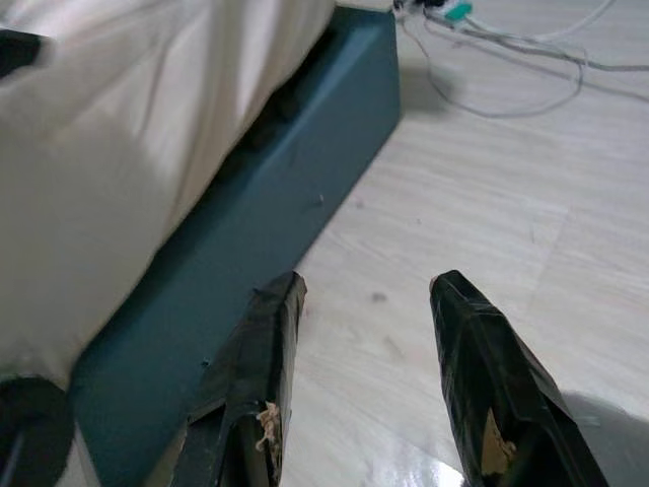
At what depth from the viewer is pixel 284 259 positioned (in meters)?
0.589

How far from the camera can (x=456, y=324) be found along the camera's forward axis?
8.3 cm

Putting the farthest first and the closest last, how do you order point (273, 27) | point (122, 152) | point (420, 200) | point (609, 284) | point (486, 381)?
point (420, 200) > point (609, 284) > point (273, 27) > point (122, 152) > point (486, 381)

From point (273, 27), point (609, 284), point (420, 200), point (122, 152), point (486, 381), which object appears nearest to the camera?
point (486, 381)

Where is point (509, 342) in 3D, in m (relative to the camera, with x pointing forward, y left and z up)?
(0.073, -0.033, -0.019)

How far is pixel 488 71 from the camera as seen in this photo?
2.536ft

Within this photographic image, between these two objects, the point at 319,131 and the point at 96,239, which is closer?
the point at 96,239

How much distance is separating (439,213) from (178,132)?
41.2 centimetres

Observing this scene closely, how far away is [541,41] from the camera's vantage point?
77.8 cm

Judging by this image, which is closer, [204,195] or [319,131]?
[204,195]

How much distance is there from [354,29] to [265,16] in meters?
0.207

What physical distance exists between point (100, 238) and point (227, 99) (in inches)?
6.64

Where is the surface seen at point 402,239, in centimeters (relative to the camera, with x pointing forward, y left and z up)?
(61.8, -11.4, -0.5)

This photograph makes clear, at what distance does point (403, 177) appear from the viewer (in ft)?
2.245

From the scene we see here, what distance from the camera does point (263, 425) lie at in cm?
6.3

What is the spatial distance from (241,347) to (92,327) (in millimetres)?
336

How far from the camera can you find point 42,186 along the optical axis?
0.284 metres

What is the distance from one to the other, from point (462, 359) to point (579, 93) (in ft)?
2.513

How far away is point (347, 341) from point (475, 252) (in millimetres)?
219

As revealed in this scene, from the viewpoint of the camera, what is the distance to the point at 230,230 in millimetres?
455

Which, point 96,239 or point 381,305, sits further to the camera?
point 381,305

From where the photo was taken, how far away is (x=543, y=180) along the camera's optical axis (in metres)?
0.608

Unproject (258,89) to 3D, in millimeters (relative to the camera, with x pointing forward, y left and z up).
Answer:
(417, 70, 151)
